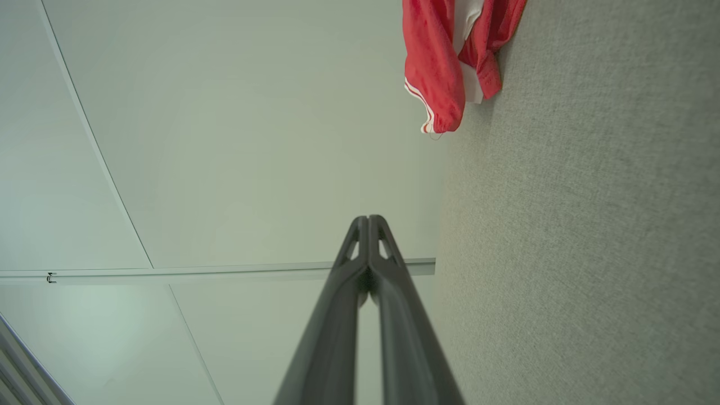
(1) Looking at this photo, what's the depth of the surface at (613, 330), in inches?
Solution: 5.3 in.
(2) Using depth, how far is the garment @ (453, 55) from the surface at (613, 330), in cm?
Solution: 20.3 cm.
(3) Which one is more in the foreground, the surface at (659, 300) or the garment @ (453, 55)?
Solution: The surface at (659, 300).
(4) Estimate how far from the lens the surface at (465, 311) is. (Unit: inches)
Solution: 11.8 in.
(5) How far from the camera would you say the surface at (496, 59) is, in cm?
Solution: 21.3 cm.
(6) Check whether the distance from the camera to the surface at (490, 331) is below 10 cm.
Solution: No.
